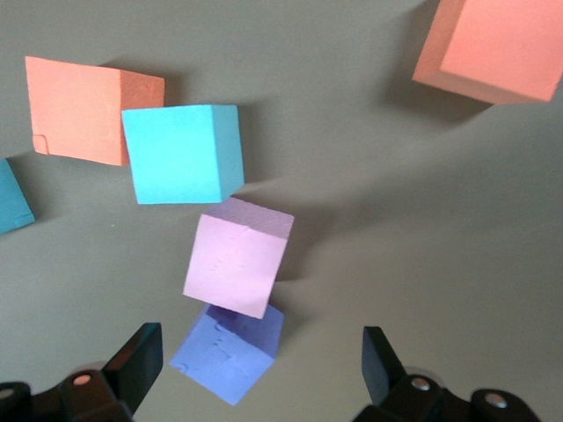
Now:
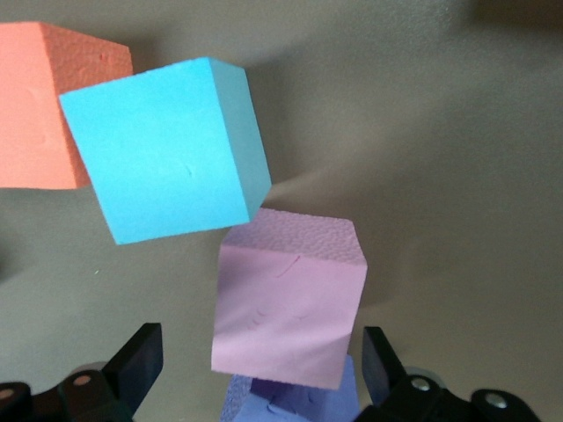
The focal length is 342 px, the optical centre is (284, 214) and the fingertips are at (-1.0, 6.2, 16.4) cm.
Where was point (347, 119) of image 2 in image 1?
[299, 148]
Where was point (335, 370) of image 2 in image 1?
[261, 305]
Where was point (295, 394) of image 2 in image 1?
[235, 322]
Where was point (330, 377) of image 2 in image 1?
[257, 310]
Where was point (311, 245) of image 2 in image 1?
[258, 224]
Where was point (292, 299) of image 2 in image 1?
[240, 254]
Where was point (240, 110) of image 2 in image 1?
[228, 133]
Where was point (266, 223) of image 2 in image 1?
[235, 207]
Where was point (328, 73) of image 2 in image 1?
[290, 117]
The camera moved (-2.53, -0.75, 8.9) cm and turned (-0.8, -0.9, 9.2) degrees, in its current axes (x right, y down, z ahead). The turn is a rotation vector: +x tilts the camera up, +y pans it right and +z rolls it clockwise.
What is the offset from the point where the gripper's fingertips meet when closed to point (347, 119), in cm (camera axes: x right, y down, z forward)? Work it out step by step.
In image 1: (299, 148)
Lens distortion: small
Corrected for the turn = (299, 148) rotated by (0.8, 0.9, -9.2) degrees = (293, 141)
Disparity in x = 293 - 347 = -54 px
Pixels from centre = 293 - 284 = 9 px
Depth = (focal length * move right - pixels from centre * move ahead) / disparity = (342 * (-2.53) - 9 * 8.9) / (-54) = (-865.26 - 80.1) / (-54) = -945.36 / (-54) = 17.5 cm
Right of the camera = (x - centre x) * depth / focal length = (347 - 284) * 17.5 / 342 = 3.2 cm
Down from the camera = (y - centre y) * depth / focal length = (119 - 214) * 17.5 / 342 = -4.9 cm
From the fingertips = (right, down, depth) - fingertips = (3.2, -4.9, 17.5) - (-1.0, 6.2, 16.4) = (4.2, -11.1, 1.1) cm
Between the fingers? no
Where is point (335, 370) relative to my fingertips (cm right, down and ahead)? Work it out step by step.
In image 1: (261, 305)
Lens distortion: small
Corrected for the turn = (261, 305) rotated by (0.8, 0.9, -9.2) degrees = (281, 302)
Disparity in y = 302 - 370 = -68 px
Pixels from centre = 302 - 214 = 88 px
Depth = (focal length * move down - pixels from centre * move ahead) / disparity = (342 * (-0.75) - 88 * 8.9) / (-68) = (-256.5 - 783.2) / (-68) = -1039.7 / (-68) = 15.3 cm
Right of the camera = (x - centre x) * depth / focal length = (335 - 284) * 15.3 / 342 = 2.3 cm
Down from the camera = (y - centre y) * depth / focal length = (370 - 214) * 15.3 / 342 = 7.0 cm
From the fingertips = (right, down, depth) - fingertips = (2.3, 7.0, 15.3) - (-1.0, 6.2, 16.4) = (3.3, 0.8, -1.1) cm
Between the fingers? maybe
